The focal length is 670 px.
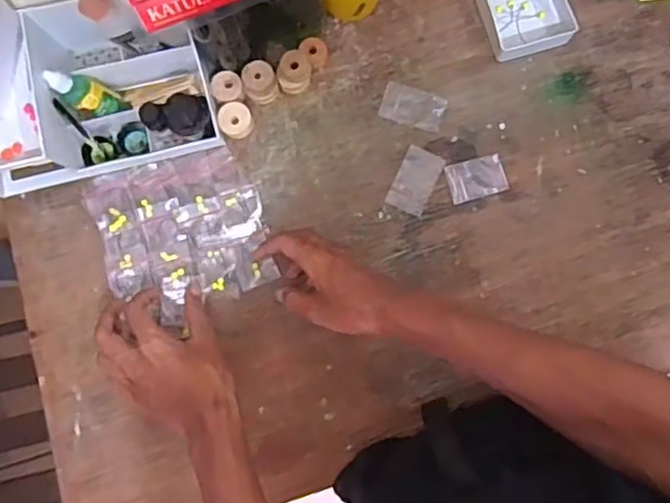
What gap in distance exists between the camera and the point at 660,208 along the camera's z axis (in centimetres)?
66.0

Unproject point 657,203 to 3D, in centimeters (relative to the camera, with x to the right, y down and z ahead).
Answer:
(32.9, -5.0, 66.2)

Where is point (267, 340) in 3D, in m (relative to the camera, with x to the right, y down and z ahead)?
(-0.063, 0.083, 0.685)

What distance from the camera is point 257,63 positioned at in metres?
0.658

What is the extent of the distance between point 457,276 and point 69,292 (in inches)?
14.98

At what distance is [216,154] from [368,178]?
0.513ft

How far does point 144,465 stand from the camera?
0.676 meters

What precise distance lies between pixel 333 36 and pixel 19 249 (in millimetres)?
379

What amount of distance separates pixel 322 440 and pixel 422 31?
0.421 m

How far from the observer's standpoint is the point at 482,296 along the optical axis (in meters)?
0.669

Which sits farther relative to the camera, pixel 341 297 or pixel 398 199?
pixel 398 199

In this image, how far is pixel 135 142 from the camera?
69.3cm

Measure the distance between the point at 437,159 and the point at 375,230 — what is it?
9.5 centimetres

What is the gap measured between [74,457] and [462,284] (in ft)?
1.308

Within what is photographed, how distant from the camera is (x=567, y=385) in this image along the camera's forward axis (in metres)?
0.444

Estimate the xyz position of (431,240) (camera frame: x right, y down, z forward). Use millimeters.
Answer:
(99, -14, 678)

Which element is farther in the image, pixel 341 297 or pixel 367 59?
pixel 367 59

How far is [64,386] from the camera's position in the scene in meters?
0.684

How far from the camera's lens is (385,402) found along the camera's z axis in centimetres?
66.5

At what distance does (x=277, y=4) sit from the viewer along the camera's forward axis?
0.591m
